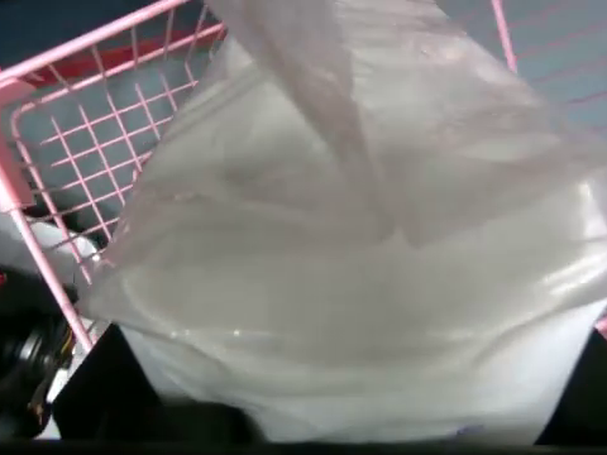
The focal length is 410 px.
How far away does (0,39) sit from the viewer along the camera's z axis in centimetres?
77.0

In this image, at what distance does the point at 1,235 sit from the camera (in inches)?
27.72

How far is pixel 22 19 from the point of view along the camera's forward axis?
2.523 feet

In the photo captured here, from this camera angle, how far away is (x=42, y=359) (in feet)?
2.612

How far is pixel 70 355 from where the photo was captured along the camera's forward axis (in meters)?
0.838

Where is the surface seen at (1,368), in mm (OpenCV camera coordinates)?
(-545, 255, 747)

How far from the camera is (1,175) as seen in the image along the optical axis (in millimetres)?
263

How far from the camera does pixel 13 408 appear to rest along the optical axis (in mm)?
824

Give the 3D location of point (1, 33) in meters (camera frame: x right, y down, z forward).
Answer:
(-0.560, -0.361, 0.768)

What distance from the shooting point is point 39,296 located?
0.737m

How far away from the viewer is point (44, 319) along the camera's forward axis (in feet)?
2.520
